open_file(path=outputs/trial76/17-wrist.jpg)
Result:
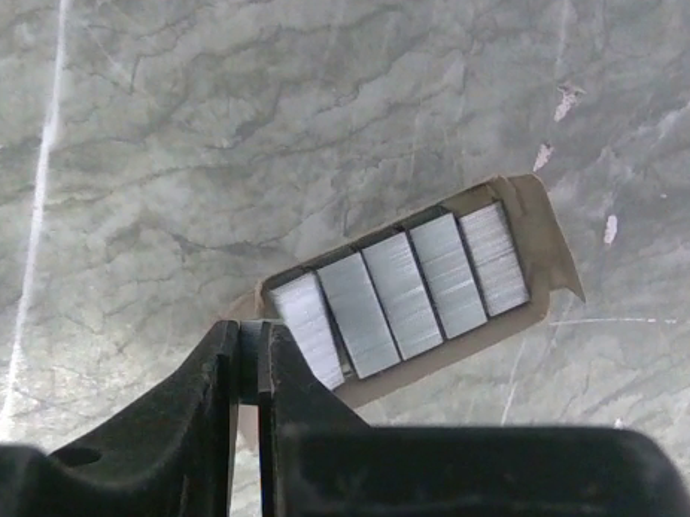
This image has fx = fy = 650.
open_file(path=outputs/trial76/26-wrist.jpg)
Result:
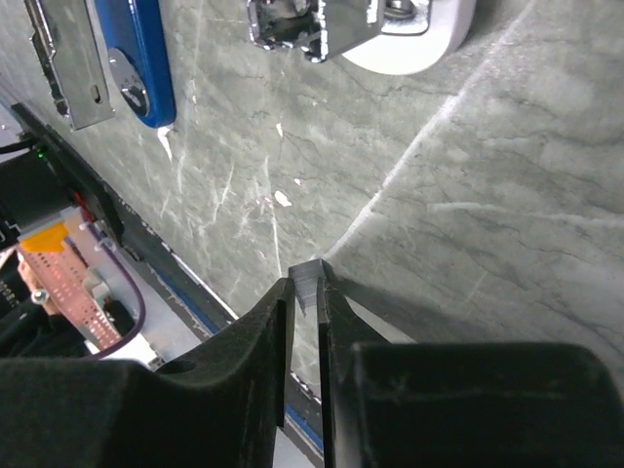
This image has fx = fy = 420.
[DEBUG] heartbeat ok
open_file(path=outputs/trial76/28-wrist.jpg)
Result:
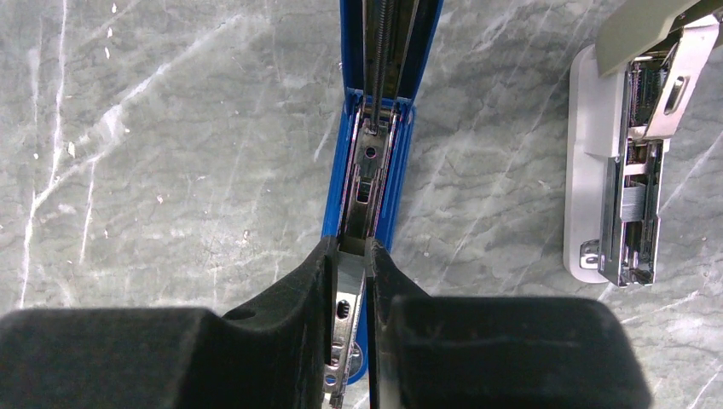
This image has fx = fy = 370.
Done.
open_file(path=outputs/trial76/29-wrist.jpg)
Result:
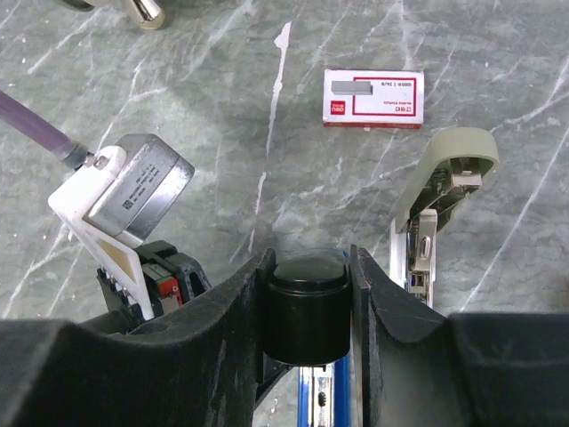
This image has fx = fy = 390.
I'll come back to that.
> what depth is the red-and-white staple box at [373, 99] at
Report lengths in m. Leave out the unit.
0.258
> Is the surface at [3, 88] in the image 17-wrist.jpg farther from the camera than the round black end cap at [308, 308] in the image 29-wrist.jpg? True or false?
True.
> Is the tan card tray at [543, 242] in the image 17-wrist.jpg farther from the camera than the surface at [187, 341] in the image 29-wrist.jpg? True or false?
True.
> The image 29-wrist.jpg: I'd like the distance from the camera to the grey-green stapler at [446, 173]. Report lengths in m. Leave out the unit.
0.166
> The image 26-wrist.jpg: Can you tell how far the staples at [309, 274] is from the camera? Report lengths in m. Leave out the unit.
0.156
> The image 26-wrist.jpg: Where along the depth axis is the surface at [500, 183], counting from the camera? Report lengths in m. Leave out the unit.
0.083
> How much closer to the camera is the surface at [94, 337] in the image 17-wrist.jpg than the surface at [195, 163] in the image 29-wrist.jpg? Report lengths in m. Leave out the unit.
0.129
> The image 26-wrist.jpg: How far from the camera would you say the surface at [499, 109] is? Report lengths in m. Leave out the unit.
0.075
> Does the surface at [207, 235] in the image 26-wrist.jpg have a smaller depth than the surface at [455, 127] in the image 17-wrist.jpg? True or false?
False.
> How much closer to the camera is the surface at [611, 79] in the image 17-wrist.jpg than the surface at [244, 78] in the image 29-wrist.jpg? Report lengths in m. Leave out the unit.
0.108
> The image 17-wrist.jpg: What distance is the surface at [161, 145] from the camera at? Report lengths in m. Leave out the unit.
0.155
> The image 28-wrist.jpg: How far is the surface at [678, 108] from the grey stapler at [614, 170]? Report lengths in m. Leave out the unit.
0.029
